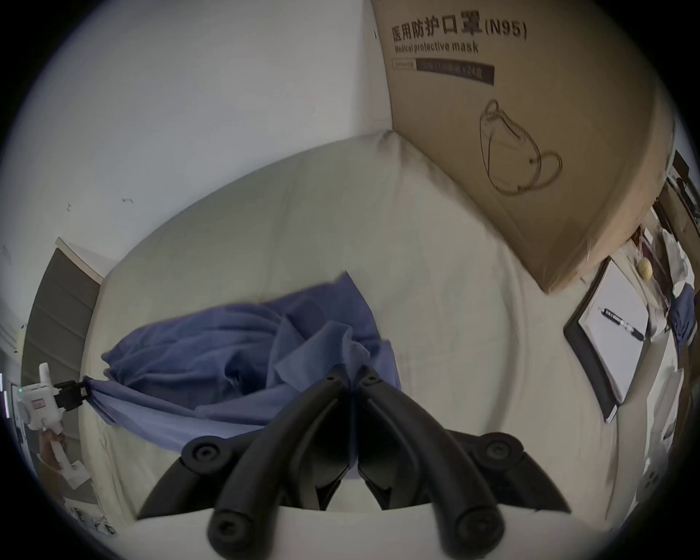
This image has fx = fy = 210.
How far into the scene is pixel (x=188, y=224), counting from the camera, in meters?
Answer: 0.436 m from the camera.
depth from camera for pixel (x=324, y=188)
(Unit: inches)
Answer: 14.4 in, roughly.
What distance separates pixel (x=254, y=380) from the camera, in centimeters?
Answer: About 19.1 cm from the camera.
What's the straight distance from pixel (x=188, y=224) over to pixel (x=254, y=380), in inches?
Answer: 19.2 in
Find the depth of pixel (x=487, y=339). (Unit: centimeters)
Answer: Roughly 17.7 cm from the viewpoint.
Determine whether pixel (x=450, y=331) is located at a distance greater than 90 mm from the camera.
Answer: Yep
